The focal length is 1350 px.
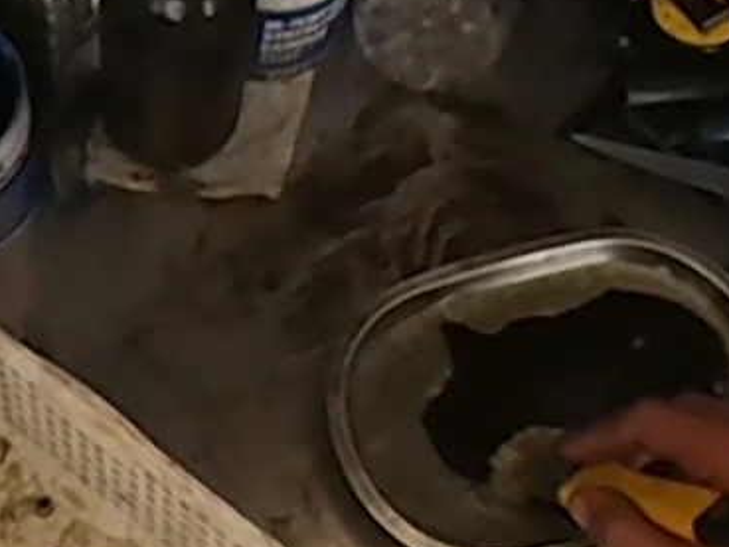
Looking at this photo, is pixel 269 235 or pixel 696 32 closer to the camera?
pixel 269 235

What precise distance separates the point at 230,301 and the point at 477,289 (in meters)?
0.127

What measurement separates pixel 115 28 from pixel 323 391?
20.3cm

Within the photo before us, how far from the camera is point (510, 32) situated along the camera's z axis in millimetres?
787

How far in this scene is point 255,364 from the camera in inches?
26.71

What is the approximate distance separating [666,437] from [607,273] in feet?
0.509

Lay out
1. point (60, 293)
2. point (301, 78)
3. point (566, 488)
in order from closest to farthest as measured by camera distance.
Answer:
point (566, 488), point (60, 293), point (301, 78)

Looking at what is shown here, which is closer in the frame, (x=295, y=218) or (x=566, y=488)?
(x=566, y=488)

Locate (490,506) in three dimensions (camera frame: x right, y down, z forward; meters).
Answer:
(0.058, 0.109, 0.641)

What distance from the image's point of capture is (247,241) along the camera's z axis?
2.317ft

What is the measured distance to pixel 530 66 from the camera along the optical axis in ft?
2.596

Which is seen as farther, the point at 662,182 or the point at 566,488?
the point at 662,182

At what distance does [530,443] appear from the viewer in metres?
0.649

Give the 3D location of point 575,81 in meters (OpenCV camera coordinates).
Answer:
(0.121, -0.110, 0.783)

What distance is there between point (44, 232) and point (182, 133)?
0.299 feet

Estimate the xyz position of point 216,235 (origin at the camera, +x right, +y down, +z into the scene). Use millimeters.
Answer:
(-78, -20, 707)

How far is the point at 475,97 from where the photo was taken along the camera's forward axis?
0.779 meters

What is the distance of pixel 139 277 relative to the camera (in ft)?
2.291

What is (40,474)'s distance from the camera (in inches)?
24.53

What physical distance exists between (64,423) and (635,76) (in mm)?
380

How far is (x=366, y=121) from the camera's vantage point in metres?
0.766

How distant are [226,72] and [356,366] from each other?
16.0 centimetres

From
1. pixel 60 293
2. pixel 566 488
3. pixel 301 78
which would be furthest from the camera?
pixel 301 78
